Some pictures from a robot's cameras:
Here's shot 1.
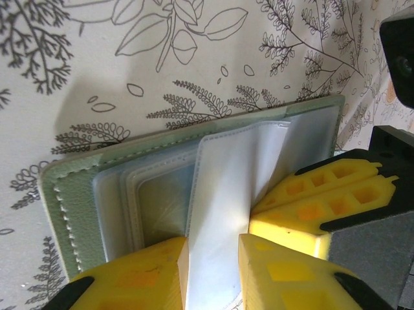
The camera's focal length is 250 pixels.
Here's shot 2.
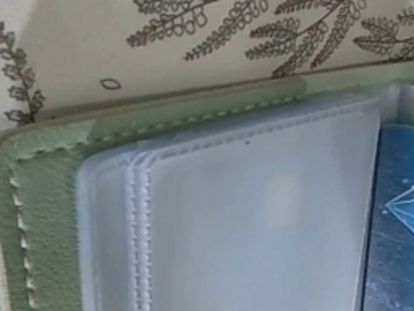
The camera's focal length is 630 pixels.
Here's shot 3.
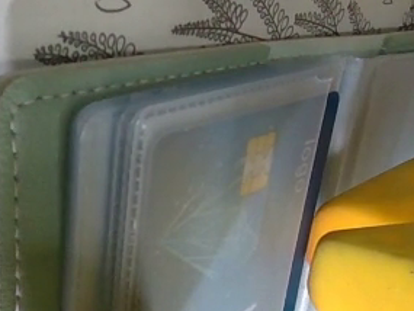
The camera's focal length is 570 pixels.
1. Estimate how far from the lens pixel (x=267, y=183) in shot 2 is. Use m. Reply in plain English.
It's roughly 0.110 m from the lens.
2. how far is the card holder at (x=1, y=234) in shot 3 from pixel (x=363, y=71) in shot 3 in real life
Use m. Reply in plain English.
approx 0.086 m
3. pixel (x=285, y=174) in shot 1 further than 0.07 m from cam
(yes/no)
Yes
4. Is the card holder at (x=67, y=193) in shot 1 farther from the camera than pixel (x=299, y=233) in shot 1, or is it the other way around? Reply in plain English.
Pixel (x=299, y=233) in shot 1, it's more distant.
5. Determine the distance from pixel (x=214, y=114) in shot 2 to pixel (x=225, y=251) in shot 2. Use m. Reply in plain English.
Somewhere around 0.024 m.
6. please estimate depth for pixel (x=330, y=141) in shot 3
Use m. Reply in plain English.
Roughly 0.125 m from the viewpoint.
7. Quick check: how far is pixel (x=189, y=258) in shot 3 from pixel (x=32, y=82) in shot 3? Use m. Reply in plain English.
Roughly 0.042 m in a straight line.
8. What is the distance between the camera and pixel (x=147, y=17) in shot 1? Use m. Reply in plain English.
Approximately 0.067 m.
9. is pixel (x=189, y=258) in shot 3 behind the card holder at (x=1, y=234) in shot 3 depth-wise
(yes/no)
Yes
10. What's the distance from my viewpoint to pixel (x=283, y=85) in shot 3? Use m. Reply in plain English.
I'd estimate 0.102 m.
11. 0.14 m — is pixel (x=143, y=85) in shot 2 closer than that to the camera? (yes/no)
Yes
